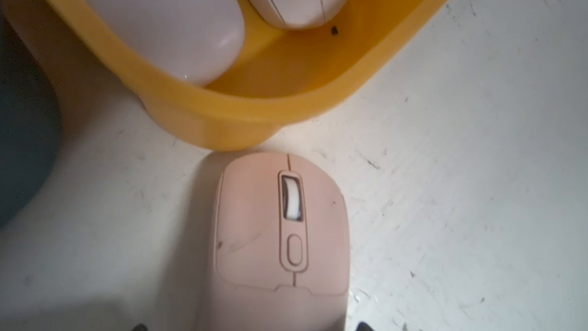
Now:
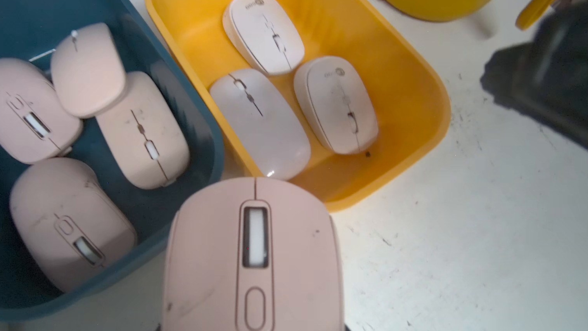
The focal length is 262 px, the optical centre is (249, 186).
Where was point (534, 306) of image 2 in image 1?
[542, 212]
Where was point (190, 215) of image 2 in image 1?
moved
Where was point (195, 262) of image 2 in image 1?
moved
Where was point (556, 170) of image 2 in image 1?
[552, 37]
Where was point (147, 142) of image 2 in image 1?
out of view
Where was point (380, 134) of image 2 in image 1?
out of view
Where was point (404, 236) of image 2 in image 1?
[395, 151]
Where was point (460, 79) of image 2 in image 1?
out of view
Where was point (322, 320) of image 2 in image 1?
moved
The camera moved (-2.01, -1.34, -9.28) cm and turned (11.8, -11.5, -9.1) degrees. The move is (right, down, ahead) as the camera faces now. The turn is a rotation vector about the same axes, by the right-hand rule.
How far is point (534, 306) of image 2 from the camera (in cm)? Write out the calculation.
Same point in image 1: (542, 212)
Lens distortion: small, but non-square pixels can throw off triangulation
Estimated depth ≈ 21.0 cm
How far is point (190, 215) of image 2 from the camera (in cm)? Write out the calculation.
Same point in image 1: it moved, so can't triangulate
Estimated depth ≈ 8.8 cm
